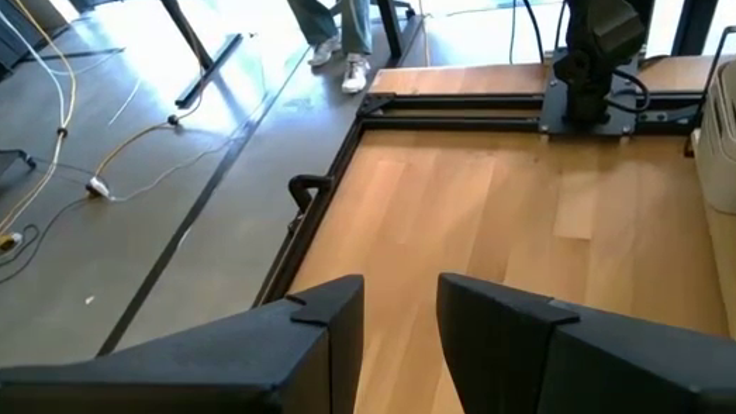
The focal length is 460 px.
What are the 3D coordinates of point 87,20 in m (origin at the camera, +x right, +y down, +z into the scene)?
(-2.127, -1.415, 3.411)

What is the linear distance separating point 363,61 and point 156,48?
152.3cm

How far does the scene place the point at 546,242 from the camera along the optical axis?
23.37 inches

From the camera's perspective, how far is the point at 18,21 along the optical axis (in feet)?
9.712

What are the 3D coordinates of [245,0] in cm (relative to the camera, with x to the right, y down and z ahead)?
(-81.9, -137.5, 304.7)

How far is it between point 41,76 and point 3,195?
3.871 ft

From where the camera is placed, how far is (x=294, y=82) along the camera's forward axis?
2.304m

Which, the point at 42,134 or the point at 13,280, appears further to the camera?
the point at 42,134

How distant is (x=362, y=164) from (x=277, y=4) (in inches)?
98.62

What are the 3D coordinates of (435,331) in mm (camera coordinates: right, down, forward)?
(82, 152, 551)

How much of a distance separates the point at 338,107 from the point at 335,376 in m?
2.058

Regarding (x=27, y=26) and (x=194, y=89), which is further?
(x=27, y=26)

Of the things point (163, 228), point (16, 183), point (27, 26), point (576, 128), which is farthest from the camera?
point (27, 26)

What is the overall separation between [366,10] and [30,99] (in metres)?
2.274

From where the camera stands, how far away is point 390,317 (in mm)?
581

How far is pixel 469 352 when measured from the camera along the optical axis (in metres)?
0.084

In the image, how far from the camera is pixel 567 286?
0.549 metres

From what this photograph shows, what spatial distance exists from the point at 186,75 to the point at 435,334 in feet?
8.020

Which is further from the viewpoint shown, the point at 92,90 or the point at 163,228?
the point at 92,90

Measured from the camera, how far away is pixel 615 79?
0.712 m

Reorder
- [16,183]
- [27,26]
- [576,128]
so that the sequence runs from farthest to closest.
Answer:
[27,26], [16,183], [576,128]

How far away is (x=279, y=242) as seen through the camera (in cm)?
162.9

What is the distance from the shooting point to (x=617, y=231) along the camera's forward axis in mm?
577
